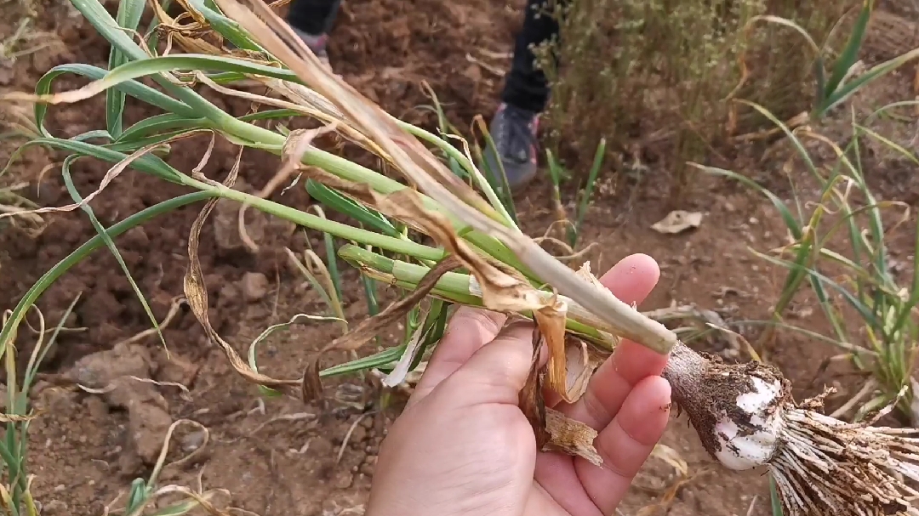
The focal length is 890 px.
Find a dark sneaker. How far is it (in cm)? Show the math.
Location: (513, 145)
Edge pixels: (512, 190), (514, 106)
Size in the image = sqrt((514 - 512)^2 + (190 - 106)^2) = 84 px
Actual size ≈ 14.0 cm
Distance from the camera = focal length * actual size / size in the image = 890 * 14.0 / 84 = 148.3 cm
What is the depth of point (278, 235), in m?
1.39
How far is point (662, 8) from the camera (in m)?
1.24
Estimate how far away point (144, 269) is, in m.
1.33
